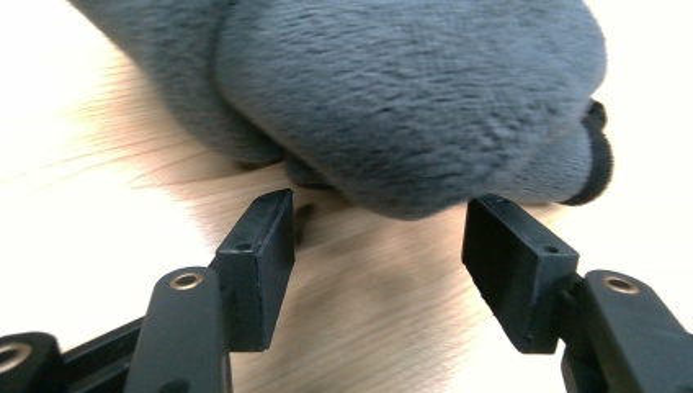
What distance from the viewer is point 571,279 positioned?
7.0cm

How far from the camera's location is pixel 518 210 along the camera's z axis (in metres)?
0.088

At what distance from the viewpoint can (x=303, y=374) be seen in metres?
0.109

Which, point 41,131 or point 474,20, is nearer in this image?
point 474,20

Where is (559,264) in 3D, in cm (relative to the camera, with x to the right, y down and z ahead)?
(4.2, 1.3, 6.9)

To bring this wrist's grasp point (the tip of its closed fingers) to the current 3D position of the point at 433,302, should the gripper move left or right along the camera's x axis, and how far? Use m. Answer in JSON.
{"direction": "right", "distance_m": 0.022}

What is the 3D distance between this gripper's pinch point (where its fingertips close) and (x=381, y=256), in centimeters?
2.3

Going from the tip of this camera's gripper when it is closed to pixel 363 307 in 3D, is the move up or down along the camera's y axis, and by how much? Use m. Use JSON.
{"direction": "down", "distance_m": 0.030}

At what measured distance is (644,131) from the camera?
0.652 feet

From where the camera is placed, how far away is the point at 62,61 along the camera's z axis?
0.493 feet

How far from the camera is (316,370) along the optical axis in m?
0.110

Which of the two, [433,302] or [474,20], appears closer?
[474,20]

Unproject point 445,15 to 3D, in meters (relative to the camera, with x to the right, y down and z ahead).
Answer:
(0.023, -0.043, 0.083)

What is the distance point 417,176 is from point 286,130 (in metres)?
0.036

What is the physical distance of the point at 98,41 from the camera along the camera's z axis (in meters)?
0.159

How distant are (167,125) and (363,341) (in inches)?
4.43

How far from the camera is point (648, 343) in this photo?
51 mm

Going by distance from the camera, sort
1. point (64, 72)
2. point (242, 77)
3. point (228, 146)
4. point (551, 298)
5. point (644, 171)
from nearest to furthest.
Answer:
point (551, 298) < point (242, 77) < point (228, 146) < point (64, 72) < point (644, 171)

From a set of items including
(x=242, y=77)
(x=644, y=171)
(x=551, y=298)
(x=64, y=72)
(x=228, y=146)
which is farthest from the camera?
(x=644, y=171)

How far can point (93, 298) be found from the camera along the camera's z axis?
108mm

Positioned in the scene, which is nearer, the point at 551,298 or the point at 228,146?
the point at 551,298

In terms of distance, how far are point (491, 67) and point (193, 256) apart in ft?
0.350

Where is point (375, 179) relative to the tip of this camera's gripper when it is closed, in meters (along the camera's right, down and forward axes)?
(-0.002, -0.012, -0.021)

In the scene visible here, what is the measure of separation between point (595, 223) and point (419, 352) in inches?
4.13

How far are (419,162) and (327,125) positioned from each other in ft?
0.079

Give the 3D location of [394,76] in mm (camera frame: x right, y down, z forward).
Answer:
(11, -28, 82)

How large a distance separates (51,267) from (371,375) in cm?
10.6
